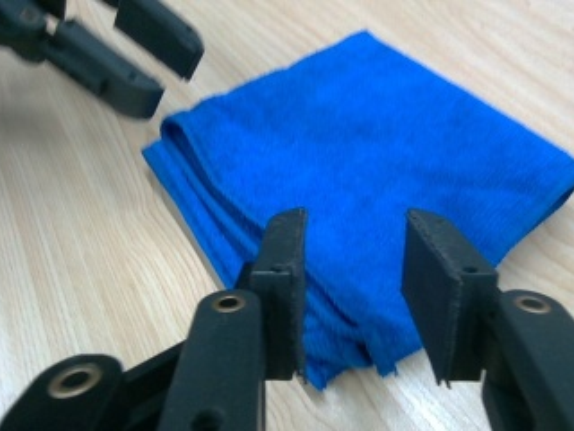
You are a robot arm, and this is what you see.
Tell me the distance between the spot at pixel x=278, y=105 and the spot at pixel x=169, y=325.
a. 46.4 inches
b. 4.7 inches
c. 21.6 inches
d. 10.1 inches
b
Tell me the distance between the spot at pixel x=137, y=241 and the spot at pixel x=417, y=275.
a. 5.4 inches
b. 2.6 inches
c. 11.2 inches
a
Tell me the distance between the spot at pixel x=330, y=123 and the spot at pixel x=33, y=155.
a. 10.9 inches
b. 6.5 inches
b
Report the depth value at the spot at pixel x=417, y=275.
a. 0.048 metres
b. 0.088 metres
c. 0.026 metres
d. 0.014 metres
b
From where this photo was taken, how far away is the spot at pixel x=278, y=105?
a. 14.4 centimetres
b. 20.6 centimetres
b
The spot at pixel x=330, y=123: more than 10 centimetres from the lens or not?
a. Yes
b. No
a
